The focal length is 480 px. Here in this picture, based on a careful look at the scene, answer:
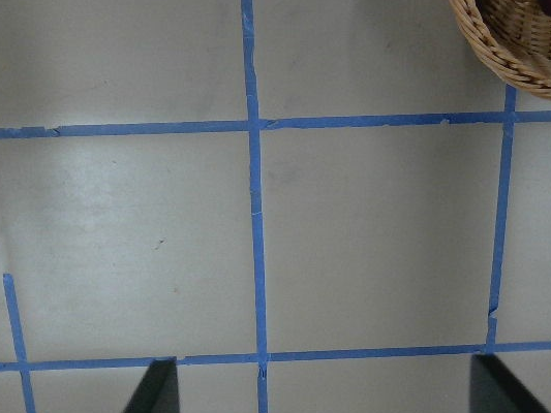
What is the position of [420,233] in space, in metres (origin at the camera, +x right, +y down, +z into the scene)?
(0.140, 0.027, 0.464)

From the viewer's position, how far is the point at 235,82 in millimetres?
422

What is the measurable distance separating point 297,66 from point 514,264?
0.29 m

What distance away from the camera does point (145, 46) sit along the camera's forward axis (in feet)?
1.36

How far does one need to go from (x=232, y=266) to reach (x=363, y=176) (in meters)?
0.15

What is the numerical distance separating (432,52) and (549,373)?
36.3 centimetres

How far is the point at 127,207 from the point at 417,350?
12.80 inches

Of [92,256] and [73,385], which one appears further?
[73,385]

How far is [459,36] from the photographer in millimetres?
414

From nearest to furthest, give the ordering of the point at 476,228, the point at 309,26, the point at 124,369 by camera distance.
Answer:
the point at 309,26
the point at 476,228
the point at 124,369

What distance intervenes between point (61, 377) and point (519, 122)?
20.25 inches

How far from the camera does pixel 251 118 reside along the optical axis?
1.416 feet

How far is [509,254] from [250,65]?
0.31m

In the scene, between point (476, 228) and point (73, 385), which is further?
point (73, 385)

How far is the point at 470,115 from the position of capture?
1.419ft

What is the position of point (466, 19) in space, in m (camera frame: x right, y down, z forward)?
(0.139, -0.137, 0.344)

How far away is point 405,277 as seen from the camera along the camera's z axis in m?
0.48

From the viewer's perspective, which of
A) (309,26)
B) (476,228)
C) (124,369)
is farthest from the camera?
(124,369)

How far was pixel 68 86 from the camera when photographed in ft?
1.38

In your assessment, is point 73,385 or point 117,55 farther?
point 73,385

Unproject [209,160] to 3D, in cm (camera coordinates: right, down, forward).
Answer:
(-6.1, -4.2, 44.1)

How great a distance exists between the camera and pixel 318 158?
0.44 m

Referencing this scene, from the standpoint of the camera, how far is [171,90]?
0.42m
